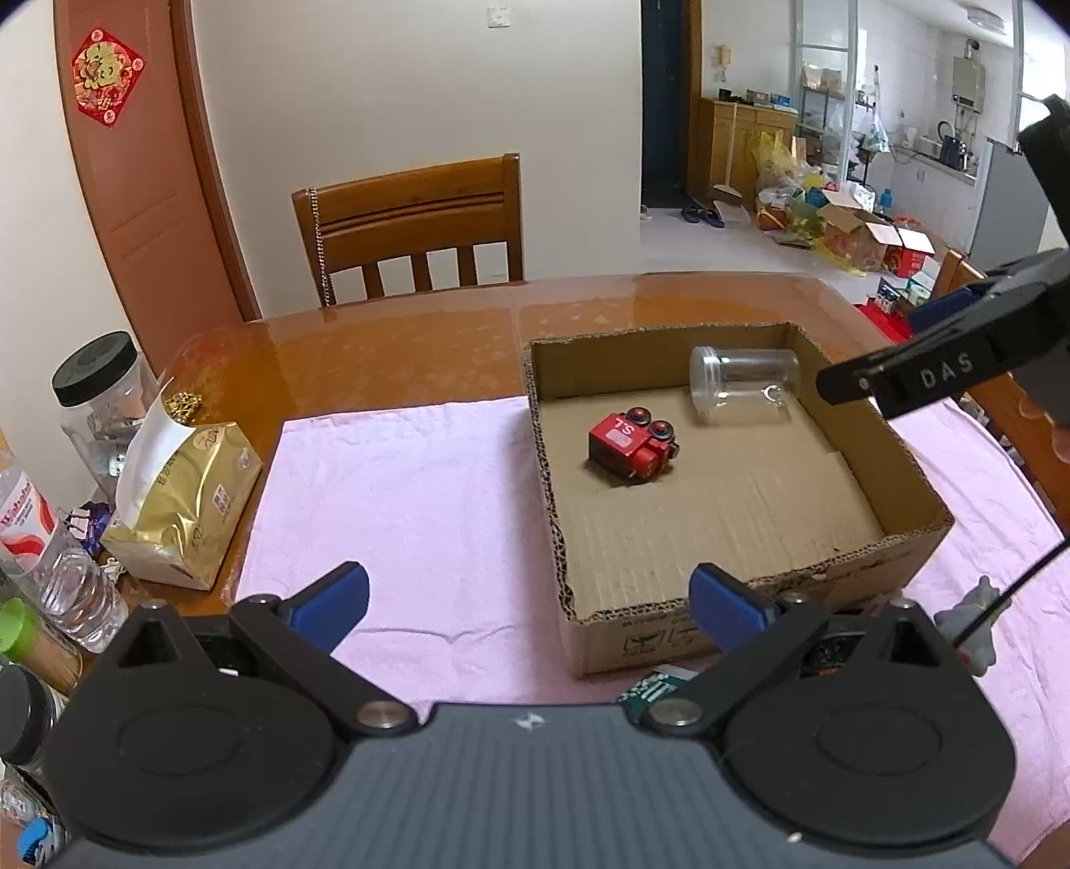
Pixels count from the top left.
Input: Estimate the red toy's real width, not how big it looks in the image. I need it in centimetres. Format: JSON
Output: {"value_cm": 6}
Input: closer to camera: the pink cloth seen at 429,496 or the cardboard box seen at 860,236? Format: JSON
Output: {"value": "pink cloth"}
Input: Please estimate how far the pink cloth seen at 429,496 lies from the cardboard box seen at 860,236. I need it in centimetres. Format: JSON
Output: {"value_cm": 322}
Input: Looking at this photo, what's the depth of the red toy (centimetres)? Format: JSON
Output: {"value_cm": 34}
